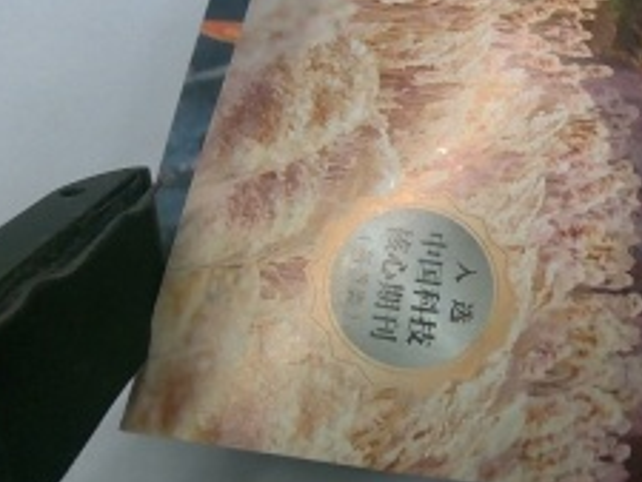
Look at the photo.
In this picture, how far from the camera is pixel 232,64? Report lengths in centimetres. Digits only.
Answer: 10
How much more depth does pixel 18,169 have than pixel 169,192? Report lengths in centimetres. Digits only.
Answer: 5
Distance of pixel 349,343 from the lens? Report lengths in centimetres. Digits only.
Answer: 8
Which of these is closer to the viewer: pixel 38,449 or pixel 226,12?
Answer: pixel 38,449
Judge whether pixel 166,7 lies more than 33 cm away from the camera.
Answer: Nope.
